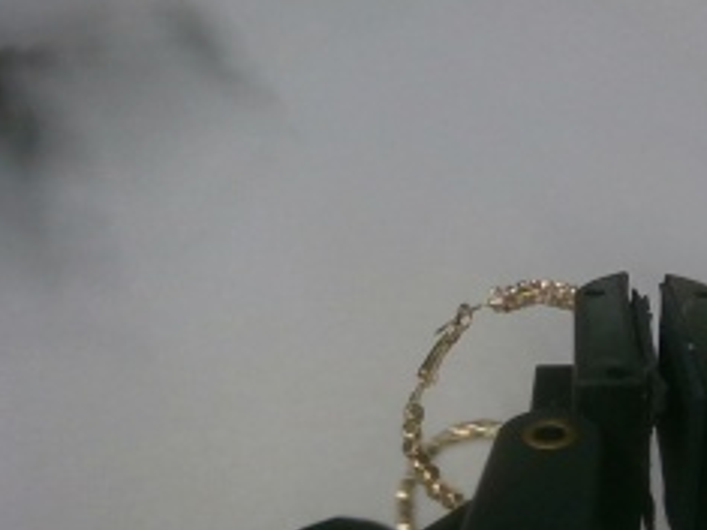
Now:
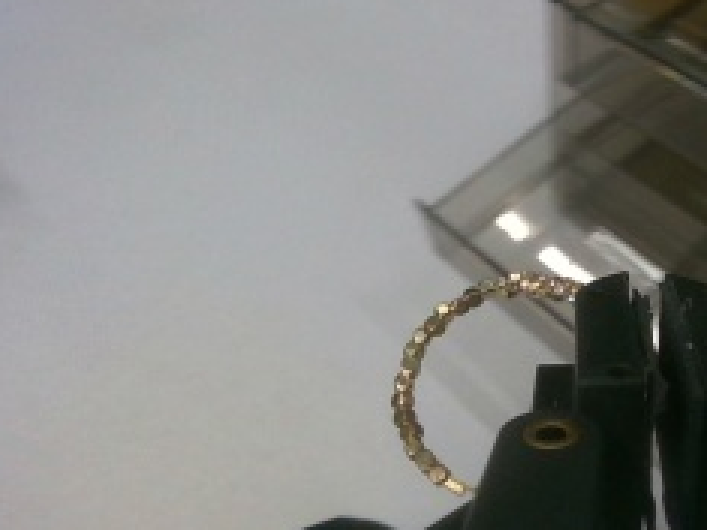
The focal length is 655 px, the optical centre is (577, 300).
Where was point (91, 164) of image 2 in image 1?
[348, 80]
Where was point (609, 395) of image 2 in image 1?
on the gripper
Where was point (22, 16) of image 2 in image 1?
out of view
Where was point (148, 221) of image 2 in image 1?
[405, 149]
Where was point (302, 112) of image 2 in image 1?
[574, 53]
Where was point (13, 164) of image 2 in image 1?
[271, 71]
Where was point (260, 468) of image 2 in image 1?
hidden
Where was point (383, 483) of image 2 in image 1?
hidden
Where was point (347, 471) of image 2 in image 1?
hidden
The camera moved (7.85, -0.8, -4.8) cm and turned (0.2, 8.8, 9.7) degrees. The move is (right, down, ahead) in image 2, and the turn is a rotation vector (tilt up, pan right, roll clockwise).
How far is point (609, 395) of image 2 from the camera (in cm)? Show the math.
Match in image 1: it moves with the camera, so can't triangulate
Estimated depth ≈ 7.9 cm
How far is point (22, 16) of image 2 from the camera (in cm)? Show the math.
Match in image 1: out of view, so can't triangulate
Estimated depth ≈ 38.9 cm
